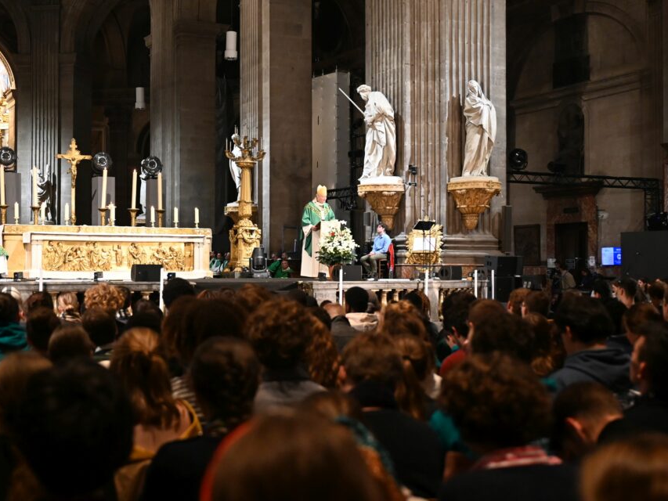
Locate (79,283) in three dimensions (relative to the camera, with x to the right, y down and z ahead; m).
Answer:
(-3.67, 0.48, 13.67)

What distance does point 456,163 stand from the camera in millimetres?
16893

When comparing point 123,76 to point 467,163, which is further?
point 123,76

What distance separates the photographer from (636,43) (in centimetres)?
2571

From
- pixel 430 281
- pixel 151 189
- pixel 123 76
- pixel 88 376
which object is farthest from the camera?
pixel 123 76

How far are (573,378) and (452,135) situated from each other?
12858 mm

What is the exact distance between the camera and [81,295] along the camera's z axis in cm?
1331

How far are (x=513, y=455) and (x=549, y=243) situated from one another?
25.7 m

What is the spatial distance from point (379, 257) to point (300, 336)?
40.3ft

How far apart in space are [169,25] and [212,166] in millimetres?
3924

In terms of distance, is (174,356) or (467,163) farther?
(467,163)

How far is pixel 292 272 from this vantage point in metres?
19.0

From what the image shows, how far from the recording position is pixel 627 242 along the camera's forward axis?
20.6 m

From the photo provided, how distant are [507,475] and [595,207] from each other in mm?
24852

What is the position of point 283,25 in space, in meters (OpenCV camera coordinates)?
(-1.08, -4.83, 20.58)

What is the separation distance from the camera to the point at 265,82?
20276 millimetres

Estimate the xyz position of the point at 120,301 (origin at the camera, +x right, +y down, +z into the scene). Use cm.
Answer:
(-153, 37, 680)

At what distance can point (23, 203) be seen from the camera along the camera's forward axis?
30.2 m

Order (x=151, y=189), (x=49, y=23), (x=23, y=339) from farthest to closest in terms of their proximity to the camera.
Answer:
(x=49, y=23), (x=151, y=189), (x=23, y=339)

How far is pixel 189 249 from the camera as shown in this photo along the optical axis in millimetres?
17505

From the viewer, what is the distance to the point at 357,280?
14.2 metres

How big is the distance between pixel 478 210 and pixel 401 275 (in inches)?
68.4

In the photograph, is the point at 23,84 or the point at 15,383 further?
the point at 23,84
